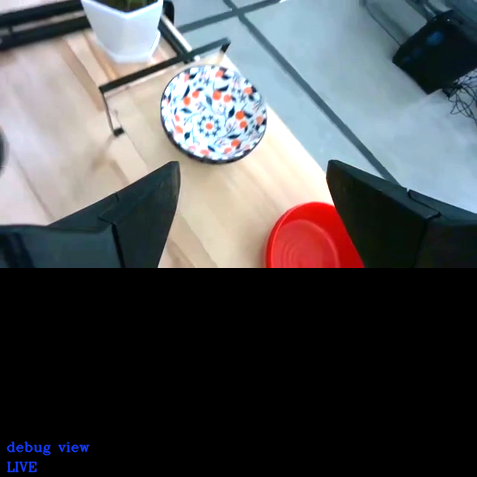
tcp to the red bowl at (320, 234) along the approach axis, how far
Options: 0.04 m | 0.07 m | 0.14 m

0.14 m

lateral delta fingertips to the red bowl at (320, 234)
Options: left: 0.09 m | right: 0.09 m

right: 0.09 m

